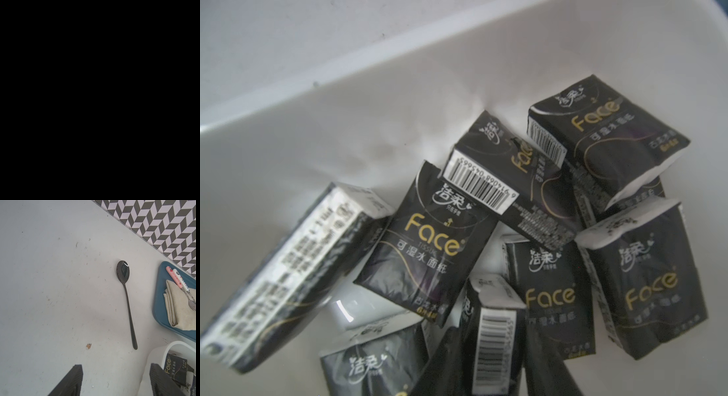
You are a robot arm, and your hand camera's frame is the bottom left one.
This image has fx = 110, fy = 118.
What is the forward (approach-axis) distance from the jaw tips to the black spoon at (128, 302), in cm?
The black spoon at (128, 302) is 19.0 centimeters ahead.

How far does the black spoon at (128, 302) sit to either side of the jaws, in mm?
Something like 49 millimeters right.

